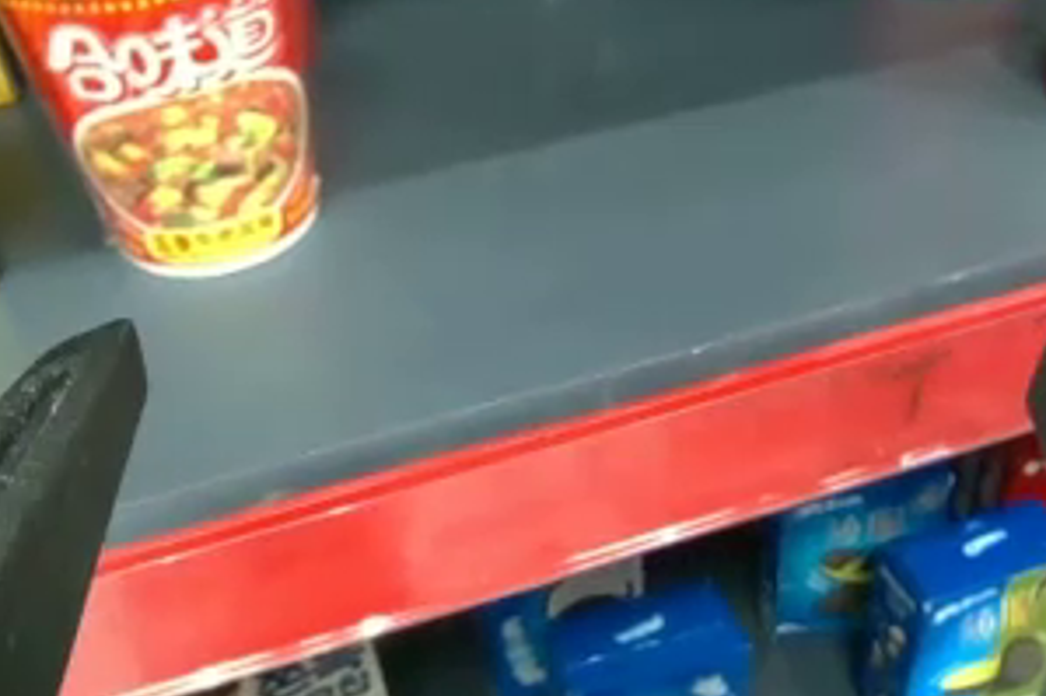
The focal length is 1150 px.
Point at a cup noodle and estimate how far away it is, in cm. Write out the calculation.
Location: (159, 29)
Opposite edges: (33, 74), (308, 45)
Apparent size = √((308 - 33)² + (74 - 45)²) = 277 px
Actual size ≈ 7.5 cm
Distance from the camera = focal length · actual size / apparent size = 1150 · 7.5 / 277 = 31.1 cm
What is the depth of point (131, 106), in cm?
30.6
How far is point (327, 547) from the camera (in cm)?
28.9
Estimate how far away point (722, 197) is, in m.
0.37
